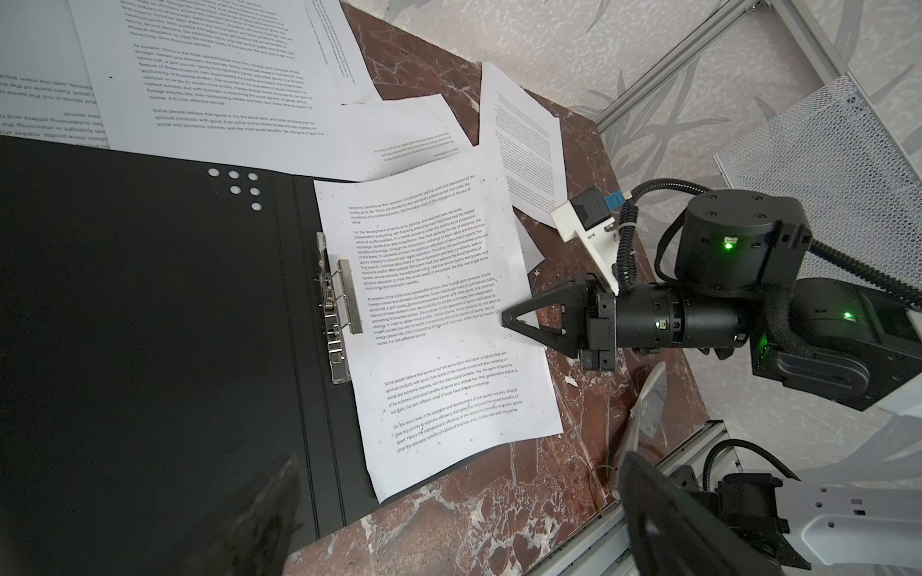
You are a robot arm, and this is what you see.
(1) Which way, right or left, should a helper shove the black folder @ (164, 361), as seen by the camera, so the gap between it and the gripper shrinks?
Solution: right
(2) Suppose a sheet of paper hides the photo's left half. Would most of the black folder @ (164, 361) be hidden?
Solution: yes
